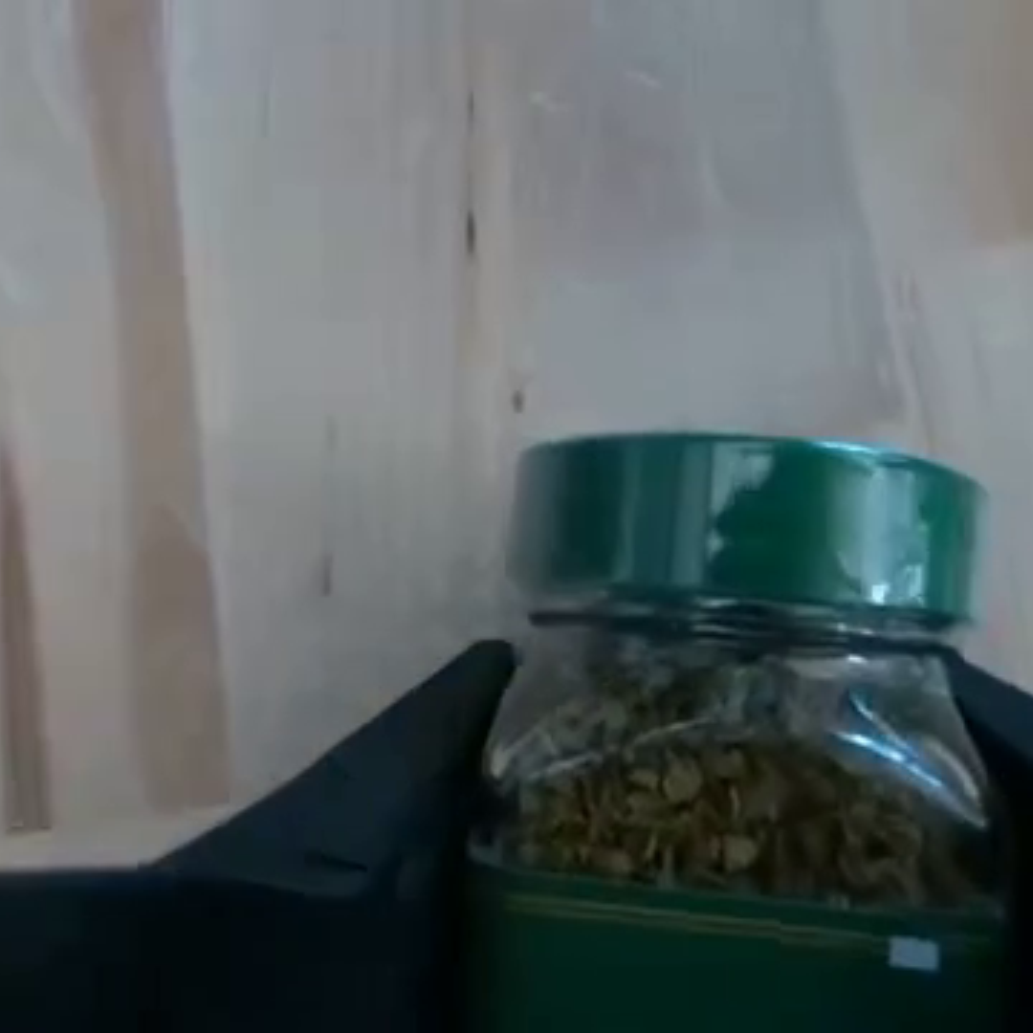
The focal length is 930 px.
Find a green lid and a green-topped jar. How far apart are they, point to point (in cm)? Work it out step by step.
Green lid: at (658, 515), depth: about 7.6 cm
Green-topped jar: at (741, 873), depth: about 7.0 cm
Difference in the image plane: about 2.8 cm
Depth difference = 7.6 - 7.0 = 0.6 cm
Distance = sqrt(difference in the image plane^2 + depth difference^2) = sqrt(2.8^2 + 0.6^2) = 2.9 cm
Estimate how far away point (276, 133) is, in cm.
11.7
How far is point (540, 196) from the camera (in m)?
0.115
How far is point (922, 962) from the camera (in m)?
0.069
